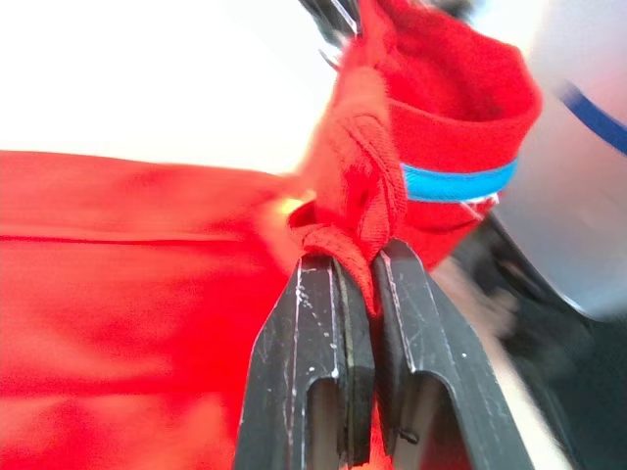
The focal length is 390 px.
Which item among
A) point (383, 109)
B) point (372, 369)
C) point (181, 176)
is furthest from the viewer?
point (181, 176)

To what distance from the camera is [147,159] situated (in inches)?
8.81

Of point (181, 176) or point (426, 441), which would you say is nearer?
point (426, 441)

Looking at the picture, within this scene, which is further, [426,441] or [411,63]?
[411,63]

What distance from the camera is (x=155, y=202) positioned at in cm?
22.3

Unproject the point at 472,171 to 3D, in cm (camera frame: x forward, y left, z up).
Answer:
(11.7, -4.8, 1.9)

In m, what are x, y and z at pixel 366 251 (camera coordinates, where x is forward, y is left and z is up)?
(0.075, -0.010, -0.003)

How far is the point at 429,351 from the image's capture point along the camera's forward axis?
0.059 m

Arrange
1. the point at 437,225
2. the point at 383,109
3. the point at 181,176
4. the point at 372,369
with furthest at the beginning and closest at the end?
the point at 181,176 → the point at 437,225 → the point at 383,109 → the point at 372,369

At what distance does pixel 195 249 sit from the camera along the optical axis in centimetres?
20.3

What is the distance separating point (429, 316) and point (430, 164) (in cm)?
6.0

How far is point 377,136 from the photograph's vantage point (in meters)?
0.076

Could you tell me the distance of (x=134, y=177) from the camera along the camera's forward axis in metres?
0.228

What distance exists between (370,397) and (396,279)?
21mm

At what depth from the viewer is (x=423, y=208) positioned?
122mm

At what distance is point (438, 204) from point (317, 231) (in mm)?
59

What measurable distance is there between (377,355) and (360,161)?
1.45 inches

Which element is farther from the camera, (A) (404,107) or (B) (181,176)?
(B) (181,176)

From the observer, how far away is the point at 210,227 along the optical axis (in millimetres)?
216

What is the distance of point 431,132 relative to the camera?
103 mm

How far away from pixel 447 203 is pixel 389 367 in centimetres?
7.6

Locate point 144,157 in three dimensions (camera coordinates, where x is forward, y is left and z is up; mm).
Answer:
(223, 99, 44)
